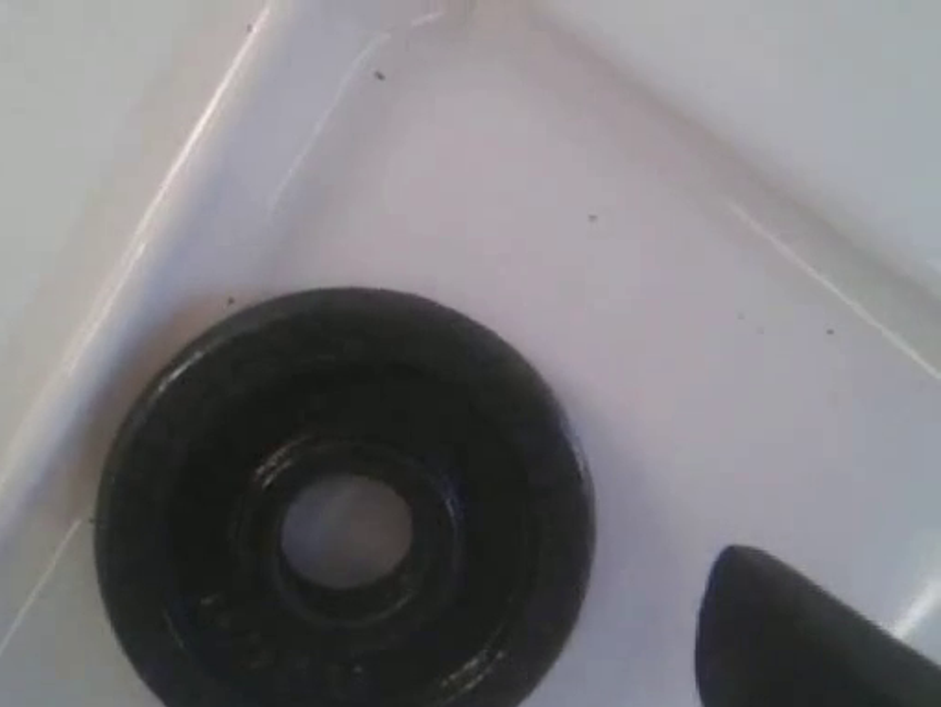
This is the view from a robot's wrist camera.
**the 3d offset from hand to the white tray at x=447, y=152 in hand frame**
right 19 mm, up 56 mm, forward 70 mm

